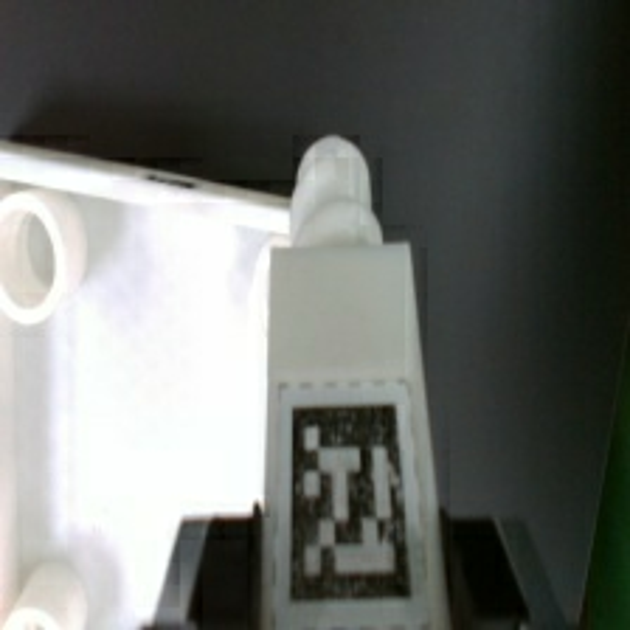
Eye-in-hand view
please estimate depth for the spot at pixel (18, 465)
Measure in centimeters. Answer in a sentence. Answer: The spot at pixel (18, 465) has a depth from the camera of 22.9 cm.
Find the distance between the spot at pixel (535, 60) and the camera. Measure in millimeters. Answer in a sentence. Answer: The estimated depth of the spot at pixel (535, 60) from the camera is 230 mm.
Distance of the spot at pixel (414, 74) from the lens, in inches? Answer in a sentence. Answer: The estimated depth of the spot at pixel (414, 74) from the camera is 8.9 in.
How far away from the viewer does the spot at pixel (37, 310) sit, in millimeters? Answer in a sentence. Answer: The camera is separated from the spot at pixel (37, 310) by 205 mm.
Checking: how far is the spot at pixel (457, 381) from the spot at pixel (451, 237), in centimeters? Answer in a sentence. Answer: The estimated distance from the spot at pixel (451, 237) to the spot at pixel (457, 381) is 4.5 cm.
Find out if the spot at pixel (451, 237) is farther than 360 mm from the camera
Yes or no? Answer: no
